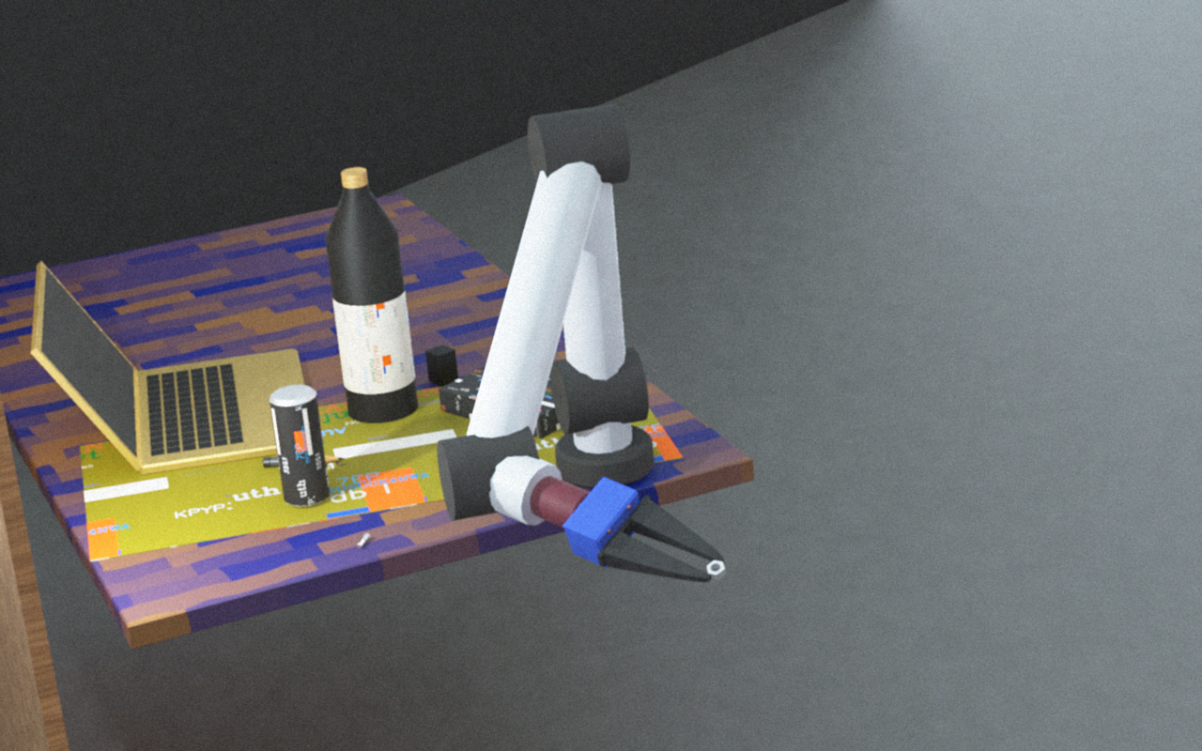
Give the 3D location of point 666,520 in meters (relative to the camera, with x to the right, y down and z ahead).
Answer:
(0.065, 0.144, 2.336)

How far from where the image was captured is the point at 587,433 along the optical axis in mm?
2677

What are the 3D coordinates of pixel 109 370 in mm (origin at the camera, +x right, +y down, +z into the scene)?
(-617, -6, 2960)

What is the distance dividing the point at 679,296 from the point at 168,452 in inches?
96.26

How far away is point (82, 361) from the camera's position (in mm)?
2868

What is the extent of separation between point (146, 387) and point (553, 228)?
77.2cm

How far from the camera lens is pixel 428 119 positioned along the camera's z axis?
6068mm

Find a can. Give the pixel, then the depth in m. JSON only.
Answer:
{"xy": [300, 446], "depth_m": 2.658}

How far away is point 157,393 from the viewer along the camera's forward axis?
9.875 ft

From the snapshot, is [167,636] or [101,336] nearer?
[167,636]

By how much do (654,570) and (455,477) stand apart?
236 mm

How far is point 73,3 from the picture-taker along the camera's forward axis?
512.9cm

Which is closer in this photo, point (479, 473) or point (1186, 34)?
point (479, 473)

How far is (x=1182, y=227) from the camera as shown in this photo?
209.34 inches

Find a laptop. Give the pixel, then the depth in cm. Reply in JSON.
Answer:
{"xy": [159, 399], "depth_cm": 299.2}

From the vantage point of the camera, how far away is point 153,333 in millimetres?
3250

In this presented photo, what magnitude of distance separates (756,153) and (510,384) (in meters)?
3.71

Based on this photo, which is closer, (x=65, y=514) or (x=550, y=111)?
(x=65, y=514)

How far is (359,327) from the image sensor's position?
2.85m
